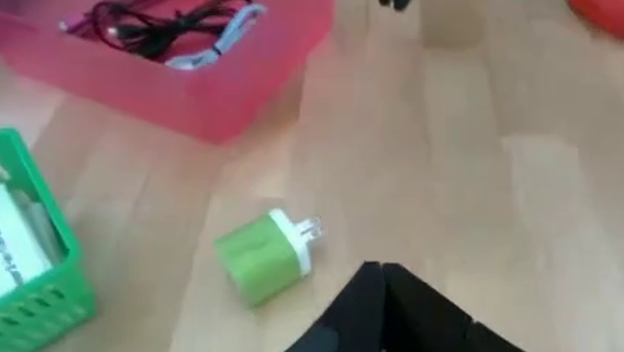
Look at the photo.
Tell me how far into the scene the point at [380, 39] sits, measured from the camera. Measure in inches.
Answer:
15.2 in
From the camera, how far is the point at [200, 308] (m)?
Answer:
0.235 m
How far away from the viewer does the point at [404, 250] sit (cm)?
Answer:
24.8 cm
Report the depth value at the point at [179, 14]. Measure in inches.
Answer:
15.4 in
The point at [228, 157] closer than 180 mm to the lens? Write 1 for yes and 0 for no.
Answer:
0
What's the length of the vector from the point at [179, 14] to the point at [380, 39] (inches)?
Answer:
6.7 in
